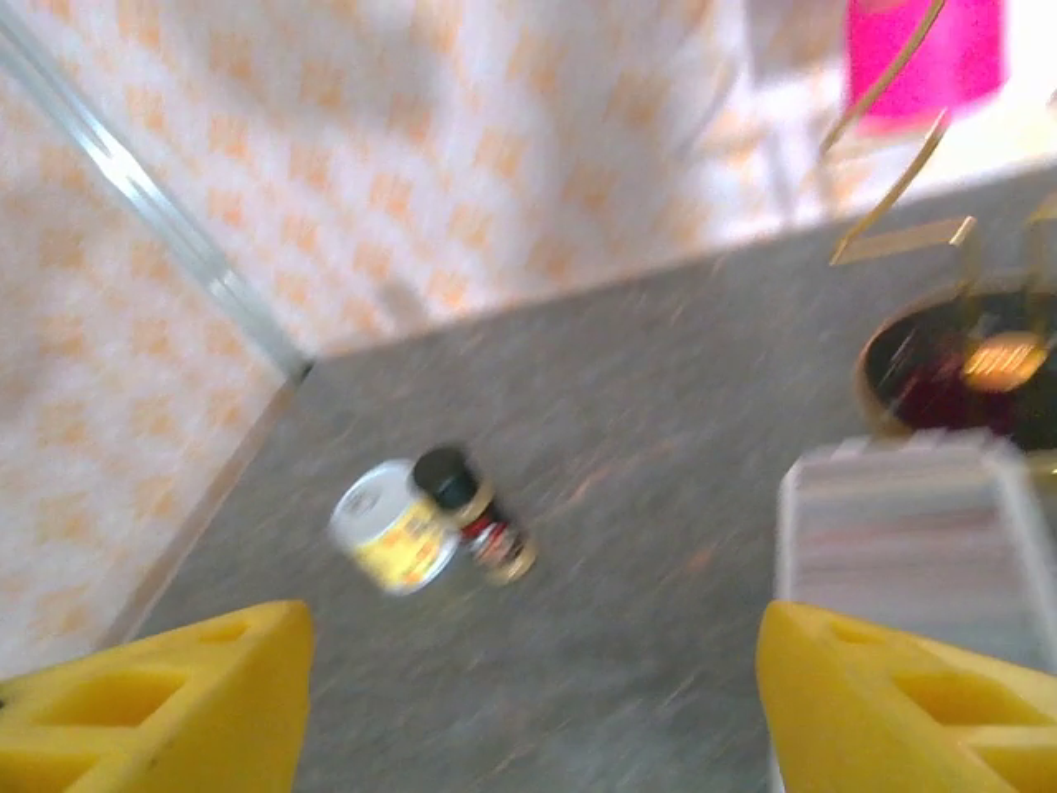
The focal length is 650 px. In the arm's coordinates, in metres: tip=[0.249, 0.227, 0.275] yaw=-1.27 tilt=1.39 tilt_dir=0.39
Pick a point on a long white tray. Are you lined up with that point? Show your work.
Long white tray: at (925, 544)
Spot straight below the gripper: below the image
Error right in the image ≈ 0.089 m
Error up in the image ≈ 0.129 m
Image right, in the arm's axes = (cos(yaw), sin(yaw)) = (cos(-1.27), sin(-1.27)) = (0.296, -0.955)
Image up, in the arm's axes = (-sin(yaw), cos(yaw)) = (0.955, 0.296)
Move = error right × image right + error up × image up = 0.089 × (0.296, -0.955) + 0.129 × (0.955, 0.296) = (0.150, -0.047) m
Target = tip + move = (0.249, 0.227) + (0.150, -0.047) = (0.399, 0.180) m
Distance to move = √(0.150² + (-0.047)²) = 0.157 m
Lined up (within 0.02 m)? 0.157 ≥ 0.02, so no
